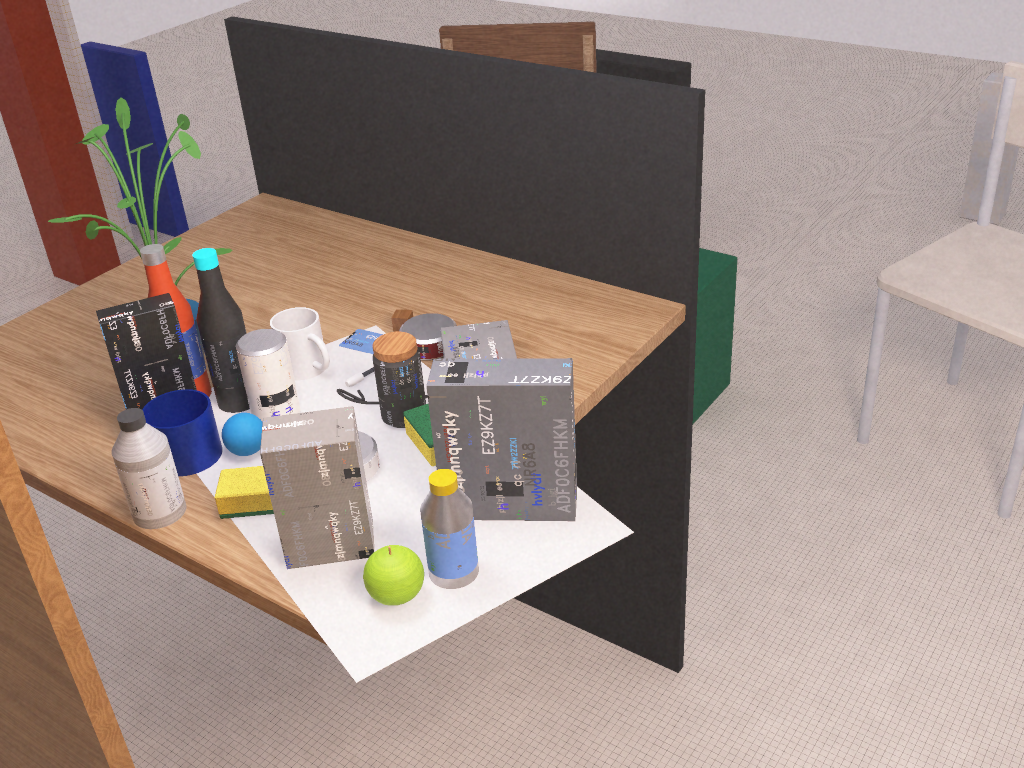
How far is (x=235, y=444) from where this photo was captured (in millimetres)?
1406

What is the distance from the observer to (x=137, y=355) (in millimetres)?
1419

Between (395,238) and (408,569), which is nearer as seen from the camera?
(408,569)

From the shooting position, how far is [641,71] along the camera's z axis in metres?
3.381

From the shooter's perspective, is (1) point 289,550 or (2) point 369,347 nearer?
(1) point 289,550

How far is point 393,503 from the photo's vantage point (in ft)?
4.398

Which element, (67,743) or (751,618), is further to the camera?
(751,618)

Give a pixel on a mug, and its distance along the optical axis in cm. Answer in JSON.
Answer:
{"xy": [190, 438], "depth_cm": 138.6}

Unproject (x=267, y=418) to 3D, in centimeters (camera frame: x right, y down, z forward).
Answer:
(-26.9, 3.8, 121.4)

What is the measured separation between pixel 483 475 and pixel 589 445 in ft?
2.410

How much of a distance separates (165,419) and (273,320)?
0.719ft

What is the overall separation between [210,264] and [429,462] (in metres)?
0.381

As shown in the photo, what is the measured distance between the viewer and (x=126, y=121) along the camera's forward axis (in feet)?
5.093

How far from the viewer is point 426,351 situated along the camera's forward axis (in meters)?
1.596

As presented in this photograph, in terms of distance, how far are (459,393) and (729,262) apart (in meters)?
1.668

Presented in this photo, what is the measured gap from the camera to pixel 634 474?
6.396 feet

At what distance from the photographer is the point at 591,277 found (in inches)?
70.23

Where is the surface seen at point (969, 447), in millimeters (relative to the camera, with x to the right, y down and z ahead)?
(1115, 155, 2683)
